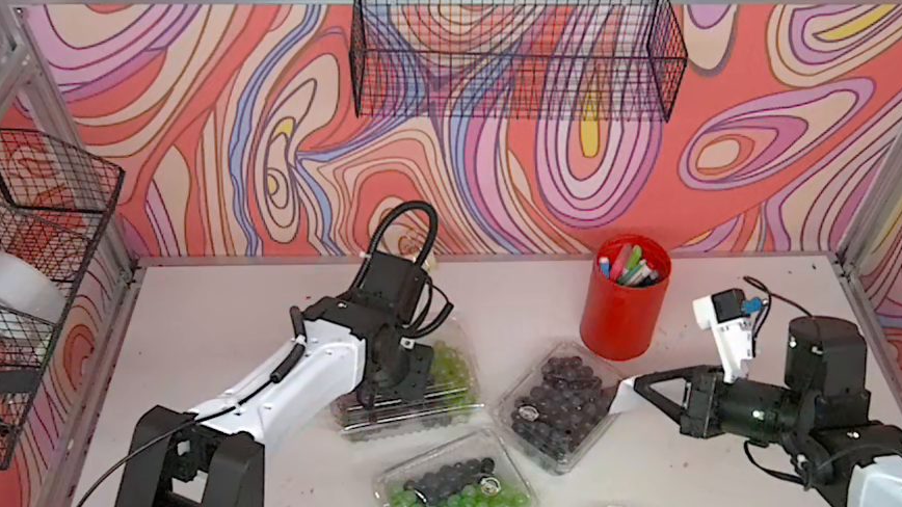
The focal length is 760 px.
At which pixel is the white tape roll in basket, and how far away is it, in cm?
(12, 283), 75.4 cm
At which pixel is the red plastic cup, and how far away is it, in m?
(627, 286), 1.047 m
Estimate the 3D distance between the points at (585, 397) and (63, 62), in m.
0.81
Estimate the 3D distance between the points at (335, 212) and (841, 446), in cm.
81.1
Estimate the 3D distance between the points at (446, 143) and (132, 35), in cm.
43.5
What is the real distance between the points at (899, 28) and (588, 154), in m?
0.42
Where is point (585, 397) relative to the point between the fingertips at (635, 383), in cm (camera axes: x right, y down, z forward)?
-2.6, 2.9, 16.3
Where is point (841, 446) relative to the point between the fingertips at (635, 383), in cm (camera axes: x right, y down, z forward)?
12.0, 3.7, -20.4
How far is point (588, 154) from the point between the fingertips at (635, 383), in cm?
43.7
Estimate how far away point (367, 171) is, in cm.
114.0
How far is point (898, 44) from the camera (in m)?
0.99
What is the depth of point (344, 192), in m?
1.17
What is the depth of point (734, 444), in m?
0.76
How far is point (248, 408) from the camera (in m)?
0.56
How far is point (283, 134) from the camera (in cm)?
109.5
